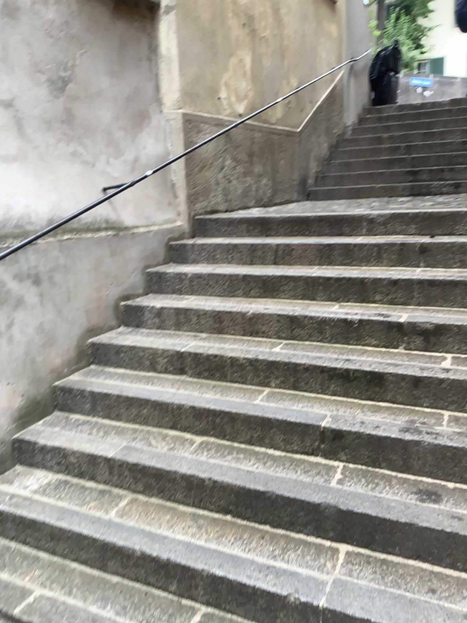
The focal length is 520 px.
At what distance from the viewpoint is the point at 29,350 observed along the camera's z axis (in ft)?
8.93

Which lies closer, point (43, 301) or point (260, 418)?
point (260, 418)

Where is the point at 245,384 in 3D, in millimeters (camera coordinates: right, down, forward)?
(67, 406, 2643)

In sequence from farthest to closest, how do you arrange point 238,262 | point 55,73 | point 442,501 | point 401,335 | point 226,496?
point 238,262, point 55,73, point 401,335, point 226,496, point 442,501

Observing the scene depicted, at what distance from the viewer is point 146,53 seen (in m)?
3.71

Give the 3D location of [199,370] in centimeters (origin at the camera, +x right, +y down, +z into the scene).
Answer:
(-18, 36, 283)

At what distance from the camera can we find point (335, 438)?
2.21m

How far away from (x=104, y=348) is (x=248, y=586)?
65.0 inches

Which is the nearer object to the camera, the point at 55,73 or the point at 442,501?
the point at 442,501

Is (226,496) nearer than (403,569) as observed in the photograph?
No

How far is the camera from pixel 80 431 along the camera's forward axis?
261cm

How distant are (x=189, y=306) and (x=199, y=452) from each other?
3.41ft

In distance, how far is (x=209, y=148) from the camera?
13.8 ft

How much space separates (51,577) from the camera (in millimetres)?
2064

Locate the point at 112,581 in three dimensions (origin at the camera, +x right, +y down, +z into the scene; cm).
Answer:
(-47, 107, 202)

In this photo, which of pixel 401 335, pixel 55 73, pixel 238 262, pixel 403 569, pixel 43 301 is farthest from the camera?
pixel 238 262

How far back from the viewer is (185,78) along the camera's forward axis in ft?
12.9

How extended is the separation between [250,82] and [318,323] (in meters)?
2.96

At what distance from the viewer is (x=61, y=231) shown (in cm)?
294

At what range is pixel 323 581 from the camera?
1757mm

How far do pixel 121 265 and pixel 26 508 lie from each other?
161cm

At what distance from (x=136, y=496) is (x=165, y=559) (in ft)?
1.33

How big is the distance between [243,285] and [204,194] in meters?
1.22
